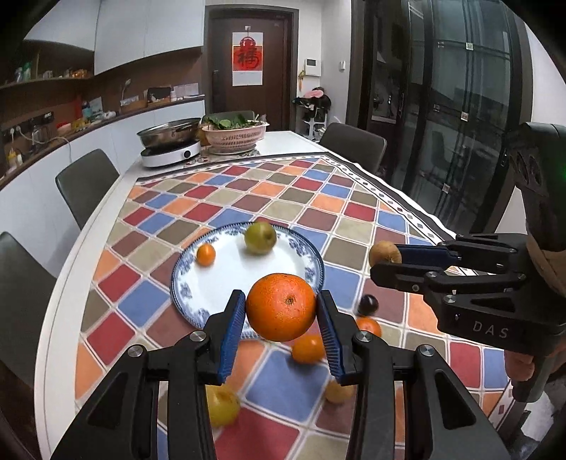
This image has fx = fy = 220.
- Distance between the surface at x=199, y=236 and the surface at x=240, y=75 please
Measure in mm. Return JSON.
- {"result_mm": 2270}
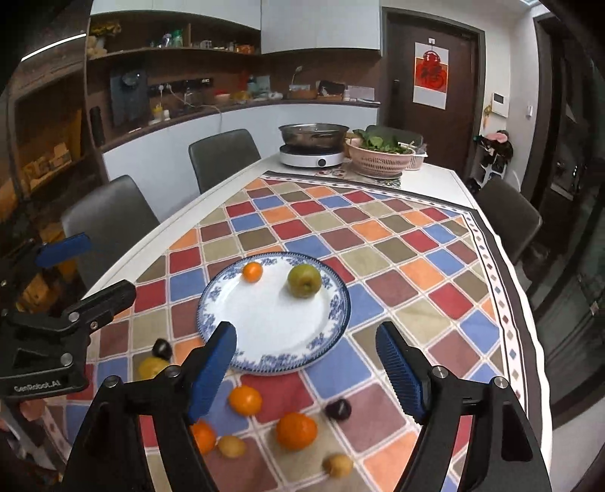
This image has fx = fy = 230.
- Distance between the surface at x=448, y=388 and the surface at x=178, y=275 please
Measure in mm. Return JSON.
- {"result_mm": 428}
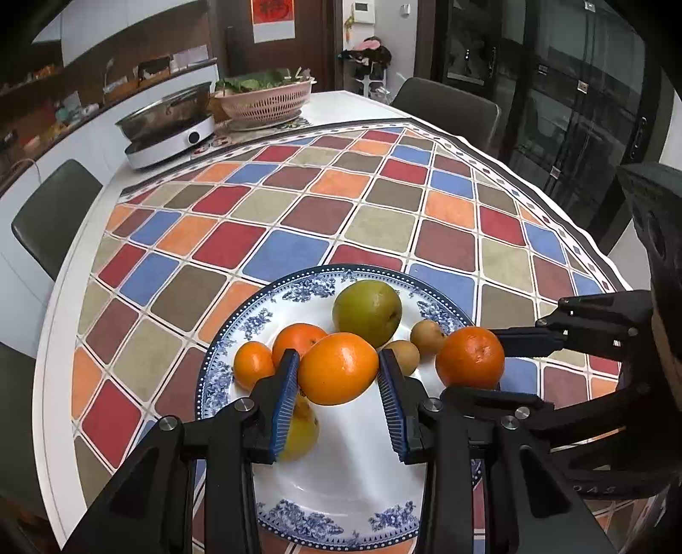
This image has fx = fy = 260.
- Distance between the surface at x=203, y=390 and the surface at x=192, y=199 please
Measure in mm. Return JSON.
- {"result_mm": 302}
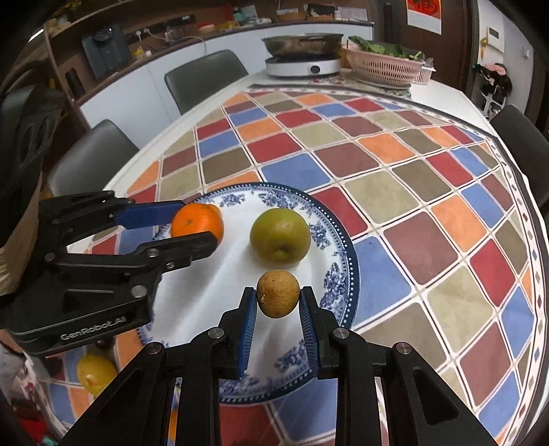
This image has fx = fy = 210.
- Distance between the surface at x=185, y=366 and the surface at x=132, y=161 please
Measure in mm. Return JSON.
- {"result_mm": 498}
